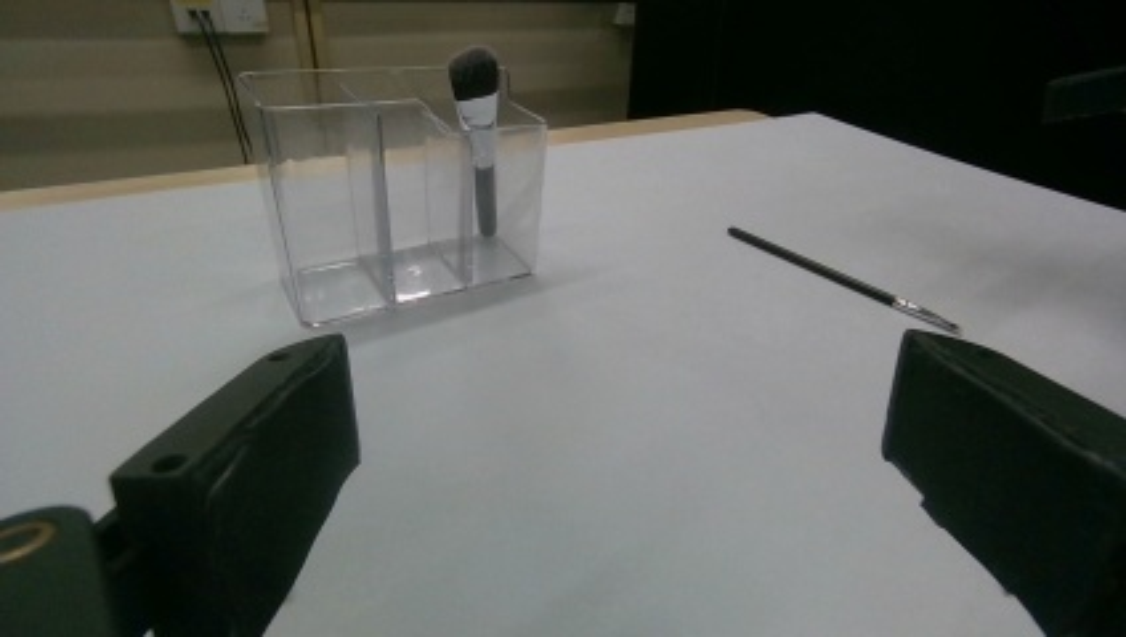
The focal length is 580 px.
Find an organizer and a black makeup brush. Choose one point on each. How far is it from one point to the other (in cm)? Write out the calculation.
Organizer: pixel (386, 245), depth ≈ 26.6 cm
Black makeup brush: pixel (474, 72), depth ≈ 23.5 cm
Difference across the image ≈ 8.1 cm
Depth difference = 26.6 - 23.5 = 3.1 cm
Distance = √(difference across the image² + depth difference²) = √(8.1² + 3.1²) = 8.7 cm
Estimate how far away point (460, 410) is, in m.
0.234
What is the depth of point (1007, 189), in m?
0.521
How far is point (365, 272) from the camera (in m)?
0.267
